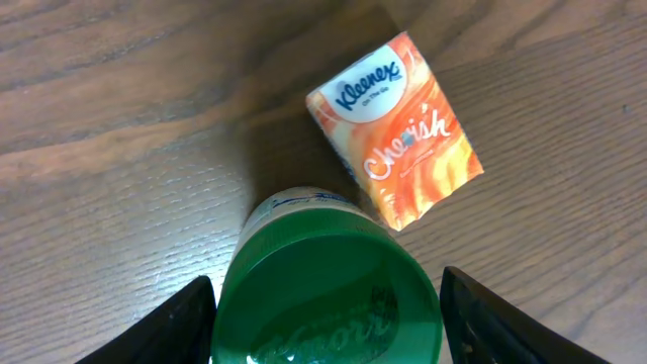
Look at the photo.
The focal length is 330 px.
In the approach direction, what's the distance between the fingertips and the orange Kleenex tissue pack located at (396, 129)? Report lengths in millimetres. 68 mm.
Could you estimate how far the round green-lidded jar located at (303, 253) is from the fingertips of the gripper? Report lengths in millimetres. 19 mm.
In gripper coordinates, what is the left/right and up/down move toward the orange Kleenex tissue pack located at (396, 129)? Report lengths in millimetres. Right 33 mm; up 32 mm.
